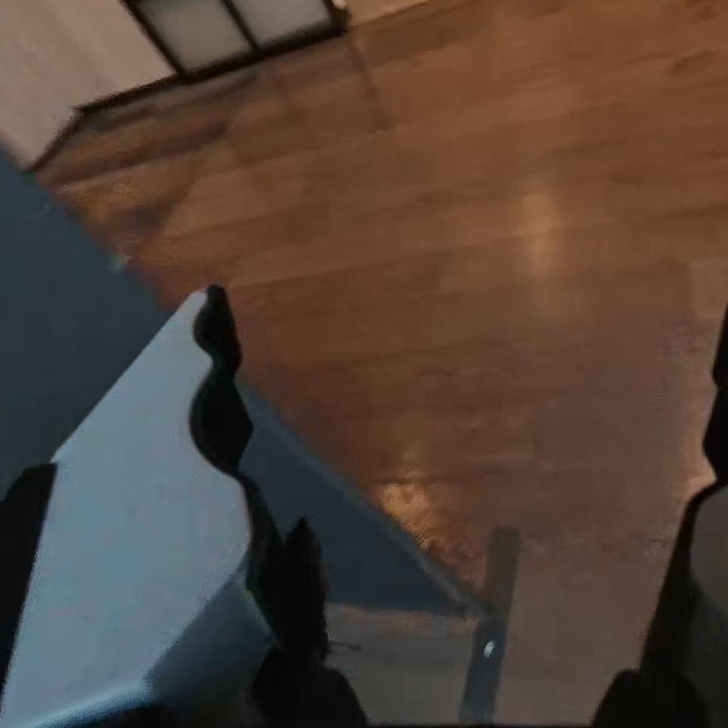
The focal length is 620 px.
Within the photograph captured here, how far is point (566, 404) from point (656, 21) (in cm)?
144.4

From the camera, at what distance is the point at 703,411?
102.2cm

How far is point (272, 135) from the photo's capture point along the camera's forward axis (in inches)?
100.87

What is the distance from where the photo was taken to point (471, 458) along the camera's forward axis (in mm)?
1220

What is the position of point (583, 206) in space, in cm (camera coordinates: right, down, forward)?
(57.7, -40.6, 148.2)

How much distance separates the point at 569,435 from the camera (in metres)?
1.134

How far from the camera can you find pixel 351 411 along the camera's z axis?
145.6 cm

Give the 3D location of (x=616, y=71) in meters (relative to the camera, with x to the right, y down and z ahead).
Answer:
(0.790, -0.899, 1.749)

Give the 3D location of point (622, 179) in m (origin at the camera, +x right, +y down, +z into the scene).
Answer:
(0.676, -0.477, 1.470)

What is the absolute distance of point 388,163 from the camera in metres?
2.031

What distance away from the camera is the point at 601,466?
3.494ft

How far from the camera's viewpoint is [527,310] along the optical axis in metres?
1.370

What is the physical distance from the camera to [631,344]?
3.874 ft
